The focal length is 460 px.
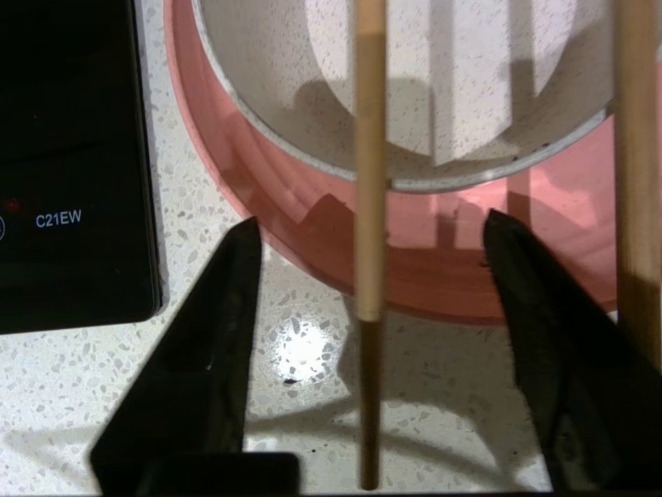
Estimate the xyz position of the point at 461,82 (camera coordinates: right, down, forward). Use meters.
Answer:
(0.044, -0.056, 0.154)

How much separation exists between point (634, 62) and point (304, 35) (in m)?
0.108

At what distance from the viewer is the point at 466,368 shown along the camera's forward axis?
0.152 meters

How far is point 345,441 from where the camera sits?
0.160 meters

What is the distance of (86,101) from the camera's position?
0.176 m

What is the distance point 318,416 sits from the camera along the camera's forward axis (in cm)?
16.2

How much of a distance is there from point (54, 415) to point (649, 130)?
22.0 centimetres

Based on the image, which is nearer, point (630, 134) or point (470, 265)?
point (630, 134)

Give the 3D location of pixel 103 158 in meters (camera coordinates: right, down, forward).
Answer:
(-0.087, -0.034, 0.174)

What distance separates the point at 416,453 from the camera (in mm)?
155

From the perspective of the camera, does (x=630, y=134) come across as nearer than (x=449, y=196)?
Yes

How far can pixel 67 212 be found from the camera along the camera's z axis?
0.177 m

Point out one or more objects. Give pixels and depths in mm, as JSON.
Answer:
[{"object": "worktop", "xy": [27, 417], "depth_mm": 188}, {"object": "bowl", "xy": [435, 86], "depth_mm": 156}, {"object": "black cooktop", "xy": [12, 157], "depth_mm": 182}]

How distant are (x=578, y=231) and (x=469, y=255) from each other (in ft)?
0.113

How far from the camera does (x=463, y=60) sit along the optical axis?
0.506ft

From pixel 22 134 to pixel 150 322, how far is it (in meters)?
0.091

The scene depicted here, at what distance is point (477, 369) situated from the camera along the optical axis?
0.497 ft
